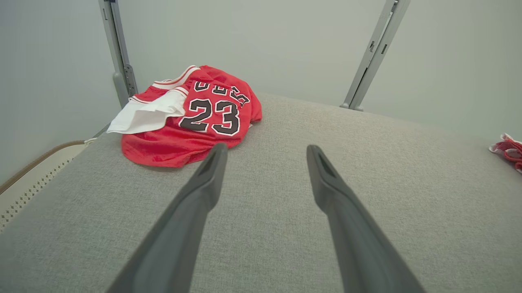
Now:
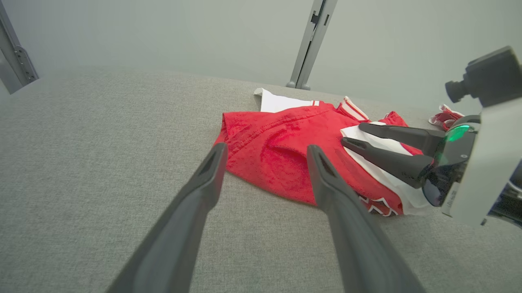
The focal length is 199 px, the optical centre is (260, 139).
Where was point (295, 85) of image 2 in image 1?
[348, 106]
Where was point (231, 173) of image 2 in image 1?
hidden
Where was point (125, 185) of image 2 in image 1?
[243, 170]
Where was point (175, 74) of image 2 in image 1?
[257, 94]
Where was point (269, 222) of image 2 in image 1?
hidden
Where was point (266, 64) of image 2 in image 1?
[322, 87]
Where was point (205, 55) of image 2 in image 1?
[269, 78]
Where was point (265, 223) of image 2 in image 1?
hidden
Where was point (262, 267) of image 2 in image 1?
hidden
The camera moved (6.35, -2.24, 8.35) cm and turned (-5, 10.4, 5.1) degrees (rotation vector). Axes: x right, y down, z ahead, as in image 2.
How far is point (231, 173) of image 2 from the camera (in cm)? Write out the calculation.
Same point in image 1: hidden, so can't triangulate
Depth ≈ 23.1 cm
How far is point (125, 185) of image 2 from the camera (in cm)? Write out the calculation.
Same point in image 1: (243, 170)
Lens distortion: small
With the camera's turn undone = (243, 170) rotated by (5, -10.4, -5.1) degrees = (208, 156)
Disparity in x = 208 - 125 = 83 px
Pixels from centre = 208 - 260 = -52 px
Depth = (focal length * move right - pixels from centre * move ahead) / disparity = (199 * 6.35 - (-52) * 8.35) / 83 = (1263.65 - (-434.2)) / 83 = 1697.85 / 83 = 20.5 cm
